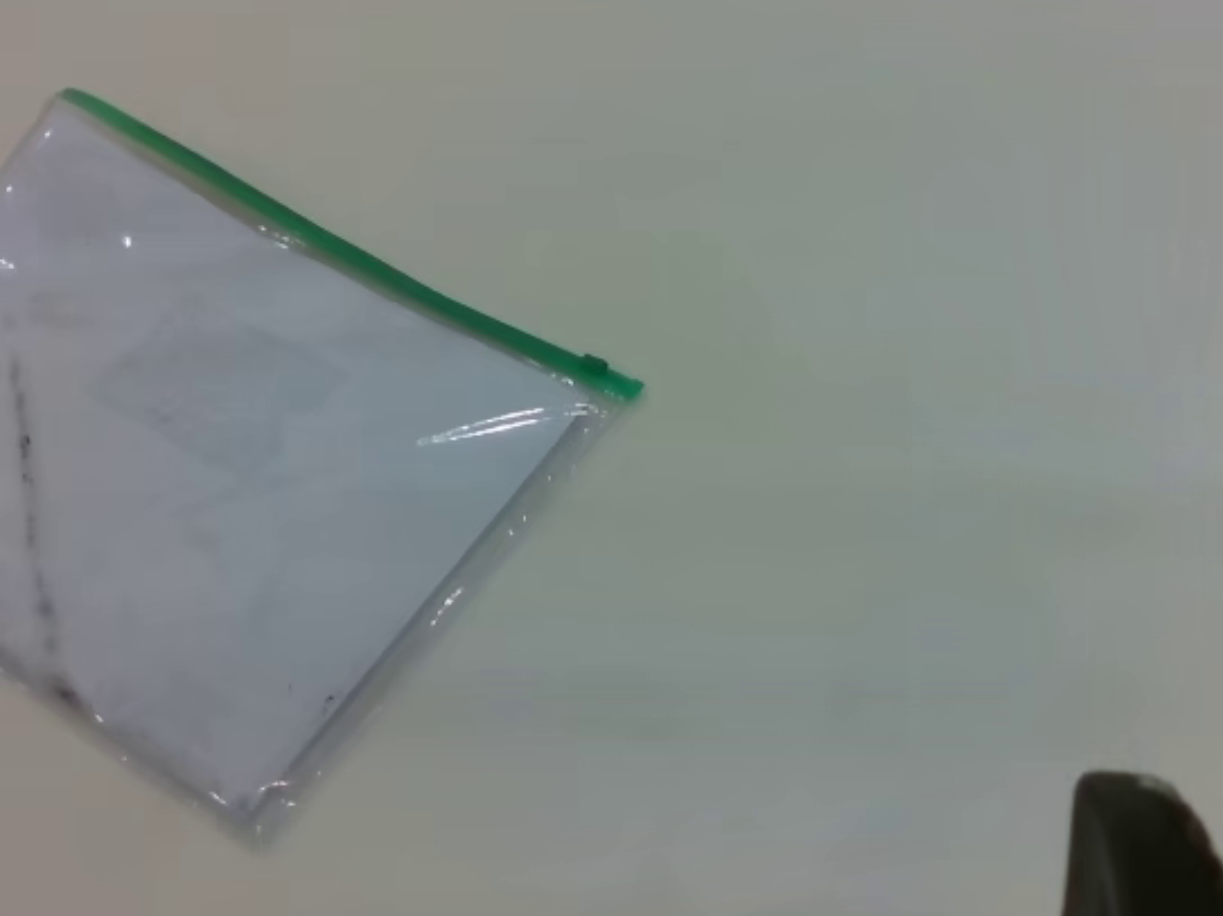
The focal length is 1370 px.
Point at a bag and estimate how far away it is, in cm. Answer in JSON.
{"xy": [249, 508], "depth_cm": 56.6}
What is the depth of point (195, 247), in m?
0.641
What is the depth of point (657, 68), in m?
0.684
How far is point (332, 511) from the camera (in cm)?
56.4
